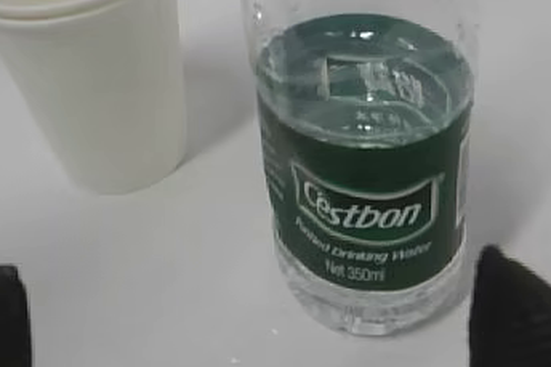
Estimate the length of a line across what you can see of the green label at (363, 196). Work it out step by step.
Physical span ≈ 5.3 cm
Edges: (271, 194), (462, 200)
Span in the image = √((462 - 271)² + (200 - 194)²) = 191 px
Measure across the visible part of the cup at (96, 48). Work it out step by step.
Physical span ≈ 6.3 cm
Edges: (22, 94), (175, 0)
Span in the image = √((175 - 22)² + (94 - 0)²) = 180 px
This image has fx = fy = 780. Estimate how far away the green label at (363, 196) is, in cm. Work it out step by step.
Distance = focal length × physical span / span in the image = 780 × 5.3 / 191 = 21.6 cm
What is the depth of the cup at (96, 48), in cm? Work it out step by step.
Distance = focal length × physical span / span in the image = 780 × 6.3 / 180 = 27.3 cm
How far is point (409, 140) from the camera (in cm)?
18.9
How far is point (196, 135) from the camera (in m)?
0.334
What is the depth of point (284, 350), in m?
0.243
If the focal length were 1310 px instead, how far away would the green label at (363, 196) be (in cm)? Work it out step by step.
Distance = focal length × physical span / span in the image = 1310 × 5.3 / 191 = 36.4 cm
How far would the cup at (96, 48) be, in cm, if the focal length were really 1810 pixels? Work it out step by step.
Distance = focal length × physical span / span in the image = 1810 × 6.3 / 180 = 63.4 cm
